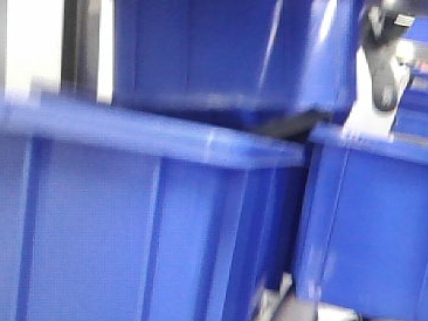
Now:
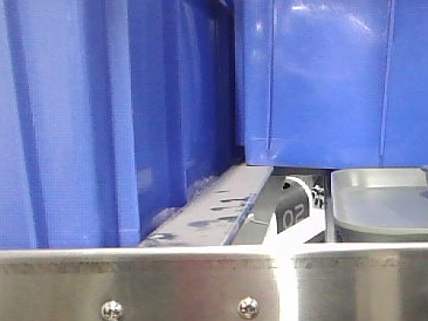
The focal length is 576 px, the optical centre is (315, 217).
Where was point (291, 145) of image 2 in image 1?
[338, 288]
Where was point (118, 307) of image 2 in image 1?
out of view
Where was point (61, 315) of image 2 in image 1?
out of view
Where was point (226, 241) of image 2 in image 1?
out of view
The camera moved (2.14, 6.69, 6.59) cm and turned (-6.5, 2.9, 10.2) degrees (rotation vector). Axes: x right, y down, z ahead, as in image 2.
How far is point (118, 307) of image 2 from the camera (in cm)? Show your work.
Same point in image 1: out of view, so can't triangulate
Depth by eye ≈ 24.2 cm
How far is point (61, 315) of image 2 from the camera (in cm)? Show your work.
Same point in image 1: out of view, so can't triangulate
Depth by eye ≈ 24.2 cm
